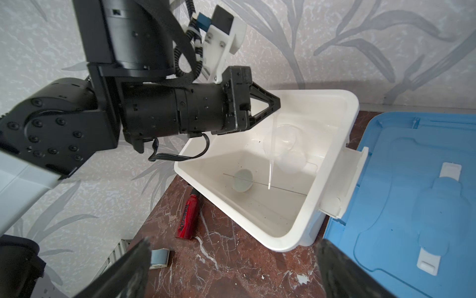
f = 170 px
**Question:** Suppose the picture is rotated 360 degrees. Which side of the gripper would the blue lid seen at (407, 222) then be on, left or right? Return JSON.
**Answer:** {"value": "right"}

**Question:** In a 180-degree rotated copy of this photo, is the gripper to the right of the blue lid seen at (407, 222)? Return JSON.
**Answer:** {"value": "yes"}

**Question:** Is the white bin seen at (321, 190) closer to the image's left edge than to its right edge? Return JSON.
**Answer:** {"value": "no"}

